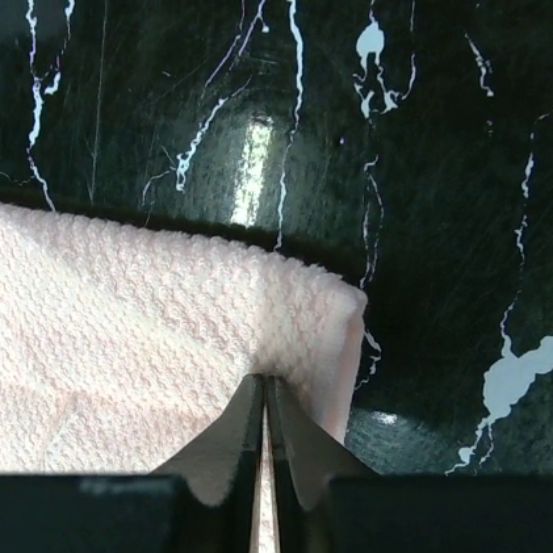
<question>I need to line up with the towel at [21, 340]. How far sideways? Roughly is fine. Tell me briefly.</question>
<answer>Taken left-right from the claw, the towel at [21, 340] is located 8 centimeters to the left.</answer>
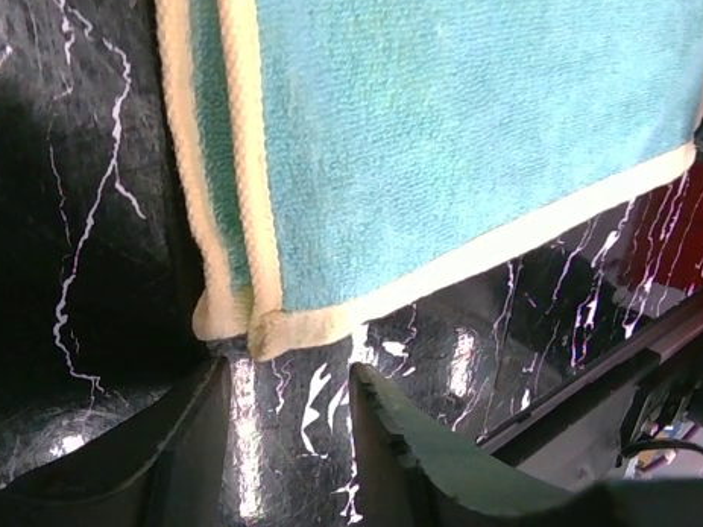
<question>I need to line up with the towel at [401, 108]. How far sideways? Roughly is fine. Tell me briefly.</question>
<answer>Taken left-right from the claw, the towel at [401, 108] is located 3 centimeters to the right.</answer>
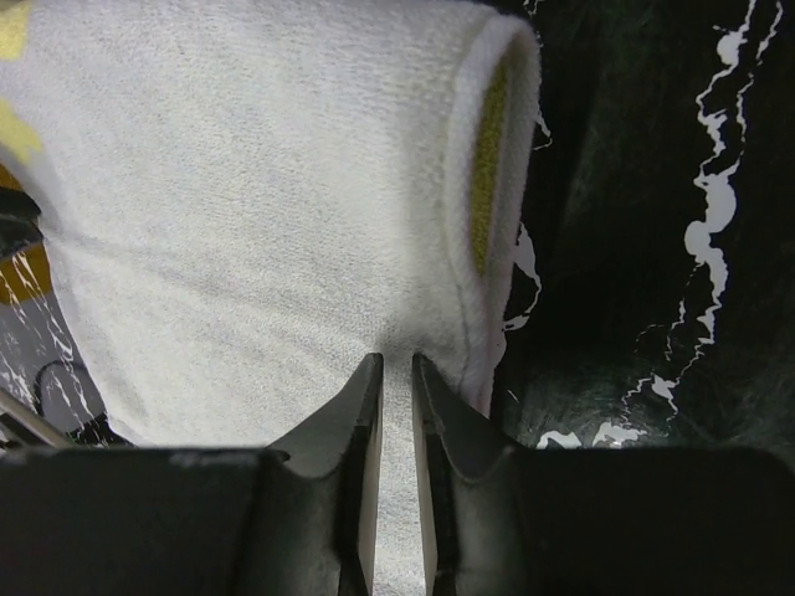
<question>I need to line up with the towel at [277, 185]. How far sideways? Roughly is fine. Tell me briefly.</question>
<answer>Taken left-right from the claw, the towel at [277, 185] is located 3 centimeters to the left.</answer>
